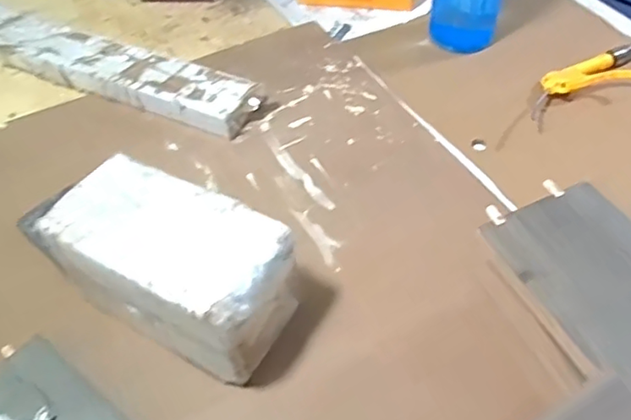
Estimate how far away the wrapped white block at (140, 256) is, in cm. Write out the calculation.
Opposite edges: (38, 205), (272, 346)
Actual size ≈ 25.0 cm
Size in pixels = √((272 − 38)² + (346 − 205)²) = 273 px
Focal length ≈ 580 px
Distance from the camera = focal length × actual size / size in pixels = 580 × 25.0 / 273 = 53.1 cm
